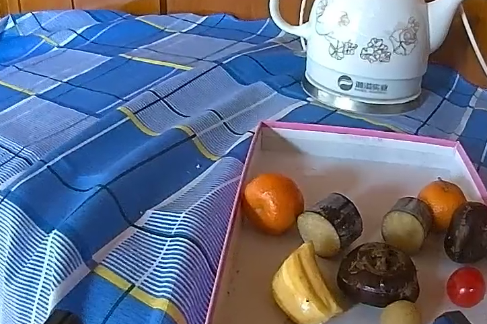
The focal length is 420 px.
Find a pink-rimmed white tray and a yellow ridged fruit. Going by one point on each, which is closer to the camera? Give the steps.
Pink-rimmed white tray: at (361, 133), depth: about 35.8 cm
Yellow ridged fruit: at (305, 288), depth: about 21.8 cm
Depths: 21.8 < 35.8
Closer to the camera: yellow ridged fruit
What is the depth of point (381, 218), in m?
0.31
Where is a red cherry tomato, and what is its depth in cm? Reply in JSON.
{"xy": [465, 286], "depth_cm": 22.4}
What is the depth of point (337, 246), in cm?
25.5
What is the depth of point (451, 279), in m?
0.23
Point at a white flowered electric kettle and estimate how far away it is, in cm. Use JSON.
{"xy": [368, 39], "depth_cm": 40.9}
